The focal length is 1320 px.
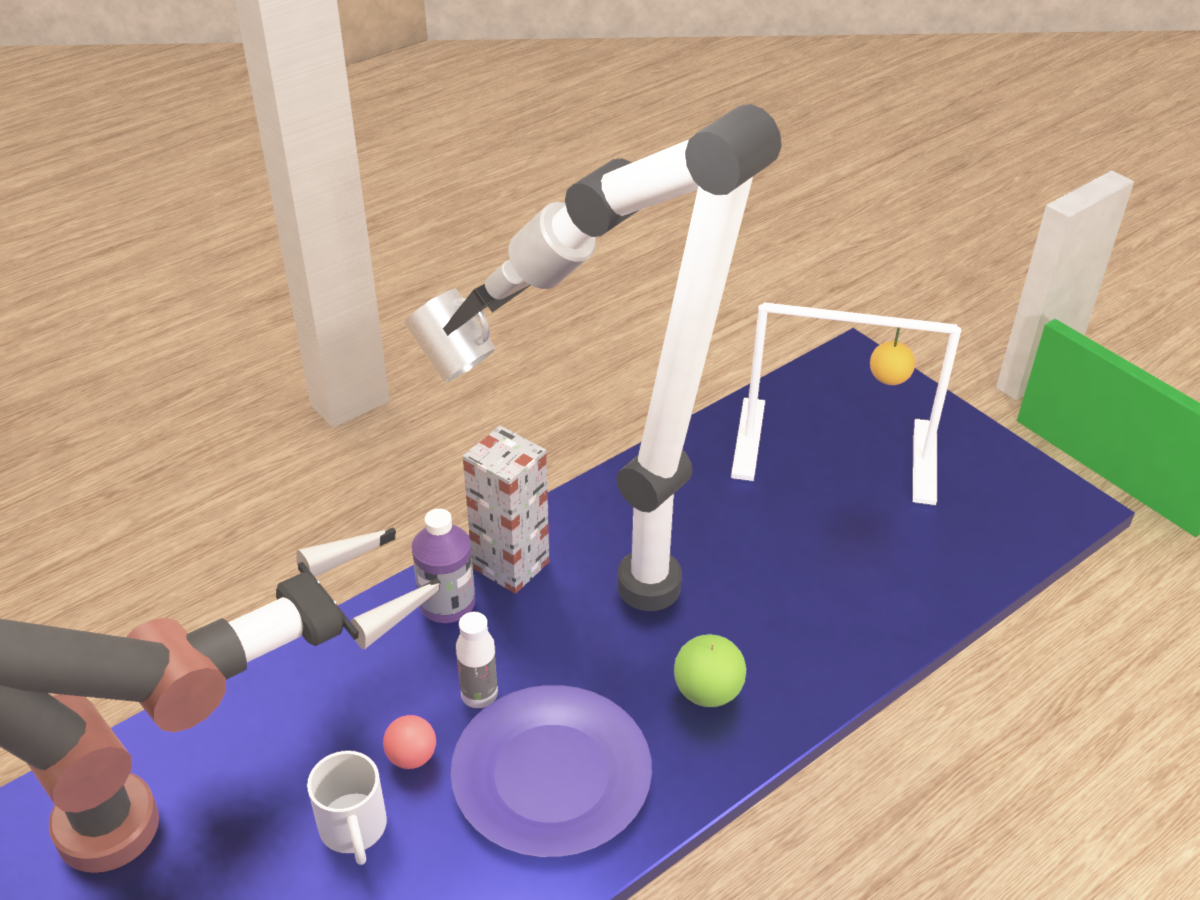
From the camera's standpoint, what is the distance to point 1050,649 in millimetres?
2454

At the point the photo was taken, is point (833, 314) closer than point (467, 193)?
Yes

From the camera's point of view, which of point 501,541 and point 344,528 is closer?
point 501,541

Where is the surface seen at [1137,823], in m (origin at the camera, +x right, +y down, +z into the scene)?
(0.890, 0.619, 2.186)

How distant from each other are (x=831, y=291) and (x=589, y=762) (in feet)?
6.76

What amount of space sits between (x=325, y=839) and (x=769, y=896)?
3.133 ft

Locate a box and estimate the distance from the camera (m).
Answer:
[507, 508], 1.535 m

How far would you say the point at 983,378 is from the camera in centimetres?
303.6

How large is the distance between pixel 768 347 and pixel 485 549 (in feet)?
5.36

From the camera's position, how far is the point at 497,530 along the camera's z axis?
1.57 m

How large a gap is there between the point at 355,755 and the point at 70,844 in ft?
0.97

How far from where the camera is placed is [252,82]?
2409 millimetres

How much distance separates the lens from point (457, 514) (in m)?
2.70

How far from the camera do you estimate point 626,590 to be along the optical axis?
63.10 inches

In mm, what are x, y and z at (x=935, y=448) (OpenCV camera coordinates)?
(462, -2, 1817)

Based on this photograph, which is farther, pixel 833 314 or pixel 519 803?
pixel 833 314

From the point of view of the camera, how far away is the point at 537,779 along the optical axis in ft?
4.70

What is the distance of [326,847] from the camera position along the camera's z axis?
4.510 feet
